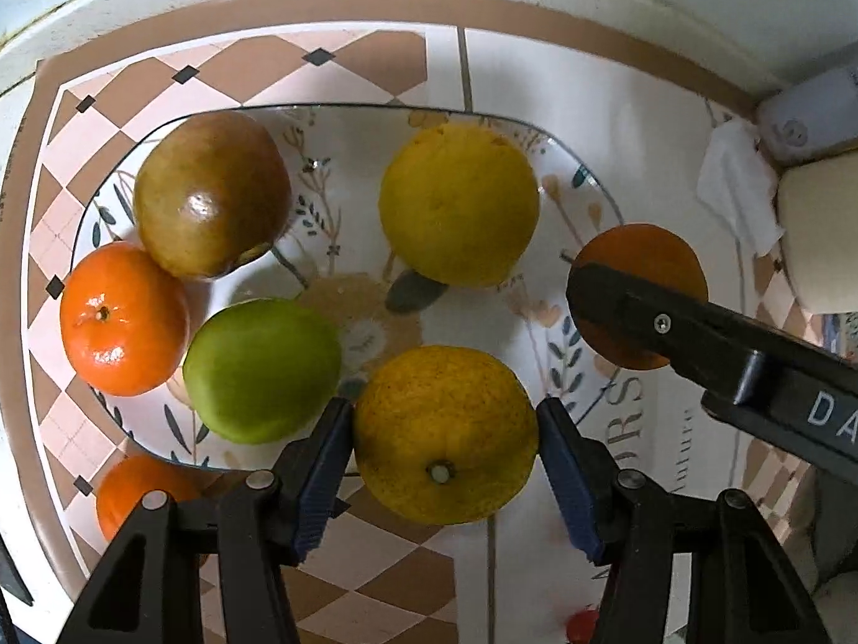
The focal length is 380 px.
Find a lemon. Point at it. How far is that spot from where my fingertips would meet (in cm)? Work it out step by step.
Where the fingertips would meet: at (442, 403), depth ≈ 13.1 cm
Lemon: at (458, 201), depth ≈ 12.1 cm
Ahead = object depth - fingertip depth = 12.1 - 13.1 = -1.0 cm
Right of the fingertips ≈ 0.5 cm
Down from the fingertips ≈ -6.8 cm
Straight-line distance = √(ahead² + right² + down²) = √((-1.0)² + 0.5² + (-6.8)²) = 6.9 cm
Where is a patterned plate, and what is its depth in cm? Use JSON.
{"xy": [334, 260], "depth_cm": 16.8}
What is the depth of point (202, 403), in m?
0.107
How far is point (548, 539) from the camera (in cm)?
19.6
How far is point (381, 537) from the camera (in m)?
0.174
